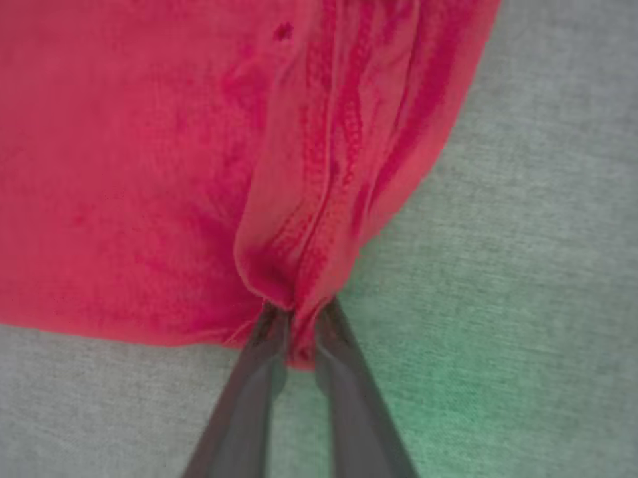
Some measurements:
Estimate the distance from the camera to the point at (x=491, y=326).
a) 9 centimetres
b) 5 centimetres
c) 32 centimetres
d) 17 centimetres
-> a)
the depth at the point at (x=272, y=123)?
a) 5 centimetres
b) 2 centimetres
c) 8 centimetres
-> c)
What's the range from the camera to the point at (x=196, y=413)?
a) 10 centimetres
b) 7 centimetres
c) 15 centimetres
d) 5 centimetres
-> a)
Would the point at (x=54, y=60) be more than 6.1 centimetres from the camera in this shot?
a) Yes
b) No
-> a)
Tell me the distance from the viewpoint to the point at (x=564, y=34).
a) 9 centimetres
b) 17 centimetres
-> a)
